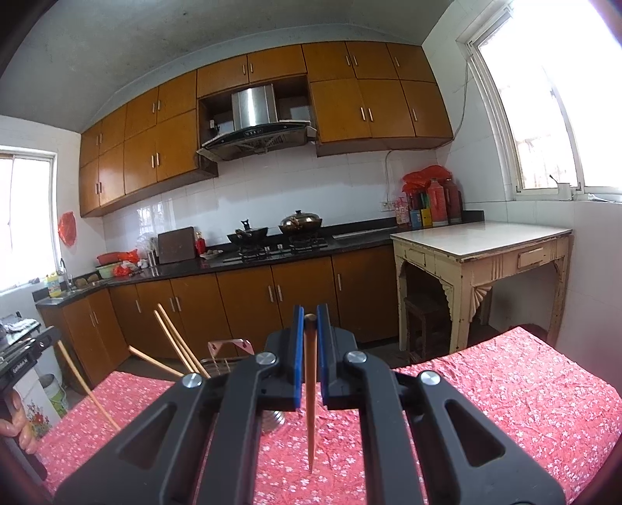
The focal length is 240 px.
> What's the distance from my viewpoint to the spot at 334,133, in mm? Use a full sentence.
The spot at 334,133 appears at a camera distance of 1477 mm.
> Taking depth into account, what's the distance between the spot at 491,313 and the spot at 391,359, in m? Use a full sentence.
The direct distance between the spot at 491,313 and the spot at 391,359 works out to 0.861 m.
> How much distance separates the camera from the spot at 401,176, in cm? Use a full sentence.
The estimated depth of the spot at 401,176 from the camera is 187.5 cm.
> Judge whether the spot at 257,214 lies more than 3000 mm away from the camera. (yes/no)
No
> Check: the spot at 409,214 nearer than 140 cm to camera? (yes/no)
No
